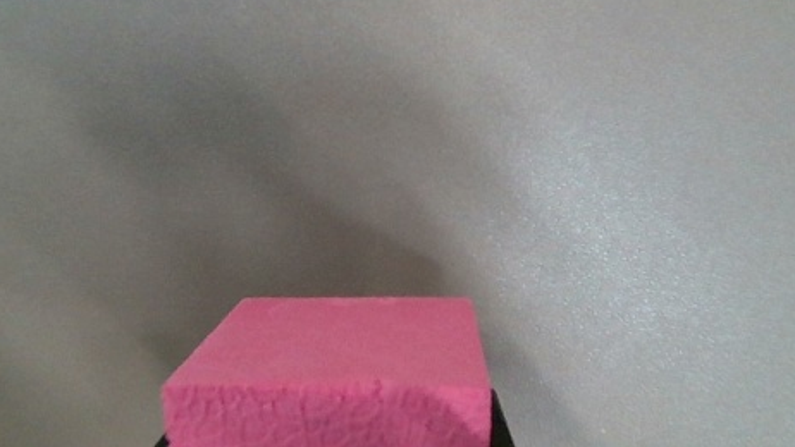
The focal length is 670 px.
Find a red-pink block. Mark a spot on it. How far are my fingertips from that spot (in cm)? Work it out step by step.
Where the fingertips would meet: at (344, 418), depth ≈ 16.4 cm
Red-pink block: at (327, 422), depth ≈ 11.8 cm
Ahead = object depth - fingertip depth = 11.8 - 16.4 = -4.6 cm
Right of the fingertips ≈ 0.0 cm
Down from the fingertips ≈ -1.6 cm
Distance = sqrt(ahead^2 + right^2 + down^2) = sqrt((-4.6)^2 + 0.0^2 + (-1.6)^2) = 4.9 cm
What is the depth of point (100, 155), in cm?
20.8
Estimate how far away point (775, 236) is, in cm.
19.5
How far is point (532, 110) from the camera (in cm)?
19.8
